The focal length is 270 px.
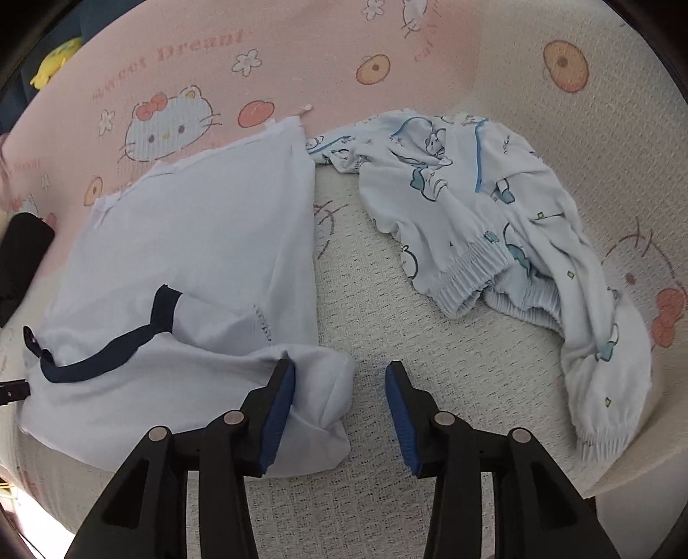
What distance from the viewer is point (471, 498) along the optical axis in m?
0.045

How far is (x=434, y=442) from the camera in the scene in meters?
0.067

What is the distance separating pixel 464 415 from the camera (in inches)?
5.26

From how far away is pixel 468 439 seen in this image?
0.062 metres

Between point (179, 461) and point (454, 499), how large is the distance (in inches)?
2.94

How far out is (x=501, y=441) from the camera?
64 mm

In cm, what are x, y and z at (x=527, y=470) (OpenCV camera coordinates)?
(5.5, 5.3, 5.0)

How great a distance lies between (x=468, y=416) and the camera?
0.436 feet

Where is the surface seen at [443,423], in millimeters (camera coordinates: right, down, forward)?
(31, 40, 70)

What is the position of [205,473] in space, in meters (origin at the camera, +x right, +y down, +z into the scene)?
(-0.034, 0.044, 0.047)

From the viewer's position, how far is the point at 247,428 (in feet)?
0.218

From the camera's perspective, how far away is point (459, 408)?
0.136m

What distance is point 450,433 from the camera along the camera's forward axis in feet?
0.212

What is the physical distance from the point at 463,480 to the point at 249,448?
0.057 meters
